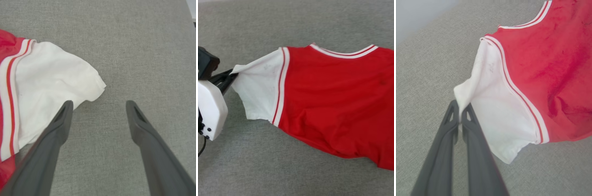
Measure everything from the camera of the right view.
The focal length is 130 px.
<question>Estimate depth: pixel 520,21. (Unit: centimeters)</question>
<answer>29.1 cm.</answer>
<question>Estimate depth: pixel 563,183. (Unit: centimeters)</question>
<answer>20.4 cm.</answer>
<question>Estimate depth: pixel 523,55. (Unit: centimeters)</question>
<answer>25.0 cm.</answer>
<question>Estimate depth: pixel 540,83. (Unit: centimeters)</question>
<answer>23.1 cm.</answer>
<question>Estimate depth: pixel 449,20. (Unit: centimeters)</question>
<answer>29.4 cm.</answer>
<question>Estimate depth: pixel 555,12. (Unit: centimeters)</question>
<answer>30.1 cm.</answer>
